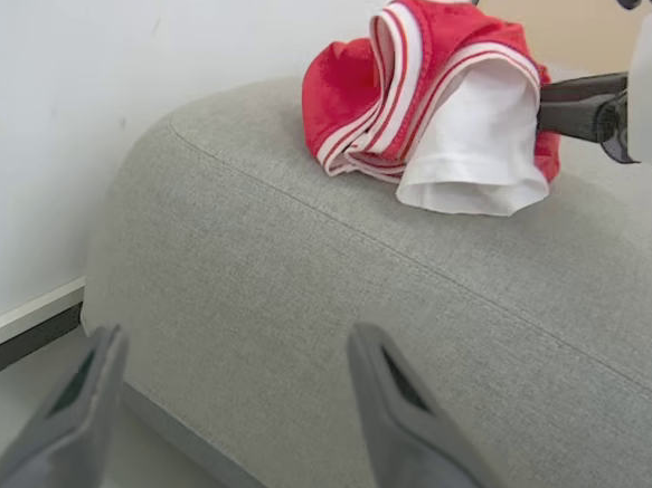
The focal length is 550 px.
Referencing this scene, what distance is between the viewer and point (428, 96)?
0.360 meters

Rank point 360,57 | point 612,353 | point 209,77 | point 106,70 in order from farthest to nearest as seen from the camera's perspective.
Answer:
point 209,77 > point 106,70 > point 360,57 > point 612,353

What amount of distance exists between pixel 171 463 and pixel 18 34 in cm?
41.6

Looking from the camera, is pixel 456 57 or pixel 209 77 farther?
pixel 209 77

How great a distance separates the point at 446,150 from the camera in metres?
0.349

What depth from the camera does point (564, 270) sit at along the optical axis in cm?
36.3

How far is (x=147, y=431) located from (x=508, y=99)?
1.470 ft

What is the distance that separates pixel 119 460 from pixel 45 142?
317 millimetres

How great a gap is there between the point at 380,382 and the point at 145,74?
54.0 centimetres

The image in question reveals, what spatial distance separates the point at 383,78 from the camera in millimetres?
359

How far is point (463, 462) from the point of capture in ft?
0.238

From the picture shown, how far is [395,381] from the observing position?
91mm

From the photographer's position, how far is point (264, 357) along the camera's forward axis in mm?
376

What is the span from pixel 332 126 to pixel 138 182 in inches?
5.96

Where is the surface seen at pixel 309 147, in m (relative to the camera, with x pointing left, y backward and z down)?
(0.013, -0.394, -0.067)

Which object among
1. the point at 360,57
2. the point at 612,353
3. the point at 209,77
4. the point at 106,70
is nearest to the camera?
the point at 612,353

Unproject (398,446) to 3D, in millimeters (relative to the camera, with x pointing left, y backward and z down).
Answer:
(-11, -81, 30)

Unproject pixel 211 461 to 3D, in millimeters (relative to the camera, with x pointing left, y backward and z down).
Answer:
(97, -447, 189)

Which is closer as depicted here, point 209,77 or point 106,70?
point 106,70

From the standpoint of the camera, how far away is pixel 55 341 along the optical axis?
1.957 feet

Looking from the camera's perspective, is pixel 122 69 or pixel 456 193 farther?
pixel 122 69

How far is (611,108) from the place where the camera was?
0.372 metres

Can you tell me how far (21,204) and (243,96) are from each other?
231mm
